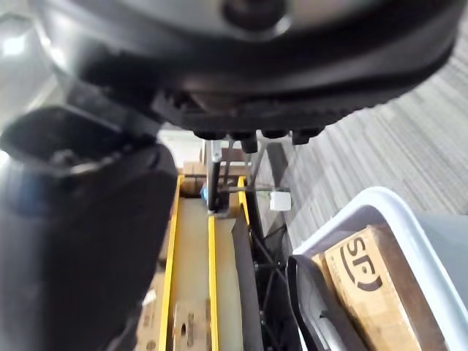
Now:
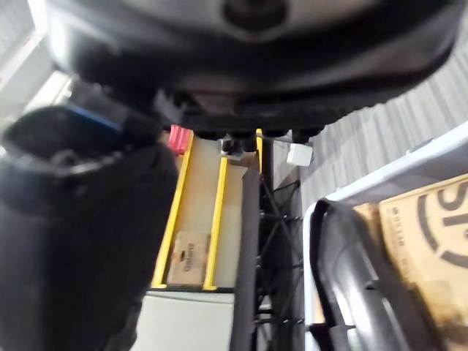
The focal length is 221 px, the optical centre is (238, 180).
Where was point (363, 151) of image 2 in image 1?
[328, 194]
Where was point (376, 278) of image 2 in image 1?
[326, 309]
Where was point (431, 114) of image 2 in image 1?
[367, 161]
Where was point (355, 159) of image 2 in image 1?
[324, 201]
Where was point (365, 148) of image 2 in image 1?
[329, 191]
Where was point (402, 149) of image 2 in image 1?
[355, 190]
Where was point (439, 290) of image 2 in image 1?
[362, 309]
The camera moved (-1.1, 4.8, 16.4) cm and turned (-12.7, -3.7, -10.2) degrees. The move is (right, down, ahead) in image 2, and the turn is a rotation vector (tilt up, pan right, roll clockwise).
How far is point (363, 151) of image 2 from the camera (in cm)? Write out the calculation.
Match in image 1: (328, 194)
Lens distortion: small
With the camera's turn undone = (328, 194) rotated by (12.7, 3.7, 10.2) degrees = (346, 162)
Parallax in x = 346 - 363 = -17 px
Pixels from centre = 346 - 238 = 108 px
Depth = (focal length * move right - pixels from centre * move ahead) / parallax = (221 * (-1.1) - 108 * 16.4) / (-17) = (-243.1 - 1771.2) / (-17) = -2014.3 / (-17) = 118.5 cm
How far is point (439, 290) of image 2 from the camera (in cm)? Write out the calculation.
Match in image 1: (362, 309)
Lens distortion: small
With the camera's turn undone = (362, 309) rotated by (12.7, 3.7, 10.2) degrees = (348, 272)
Parallax in x = 348 - 439 = -91 px
Pixels from centre = 348 - 238 = 110 px
Depth = (focal length * move right - pixels from centre * move ahead) / parallax = (221 * (-1.1) - 110 * 16.4) / (-91) = (-243.1 - 1804) / (-91) = -2047.1 / (-91) = 22.5 cm
